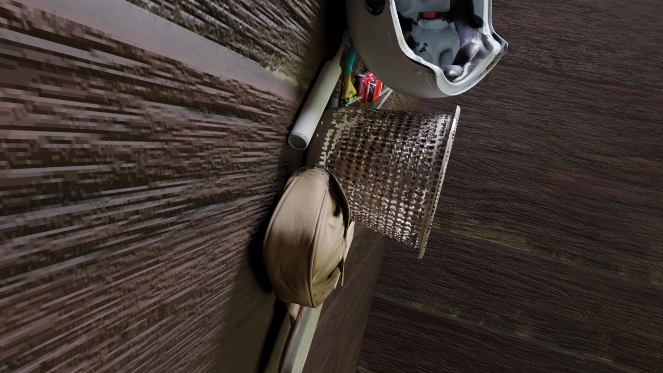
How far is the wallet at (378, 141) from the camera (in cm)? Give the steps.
Opposite edges: (378, 113), (378, 176)
Real span ≈ 13.7 cm
Apparent span = 176 - 113 = 63 px
Focal length ≈ 480 px
Depth = focal length · real span / apparent span = 480 · 13.7 / 63 = 104.4 cm
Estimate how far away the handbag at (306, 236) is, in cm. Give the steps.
Opposite edges: (317, 166), (296, 304)
Real span ≈ 18.0 cm
Apparent span = √((317 - 296)² + (304 - 166)²) = 140 px
Depth = focal length · real span / apparent span = 480 · 18.0 / 140 = 61.7 cm
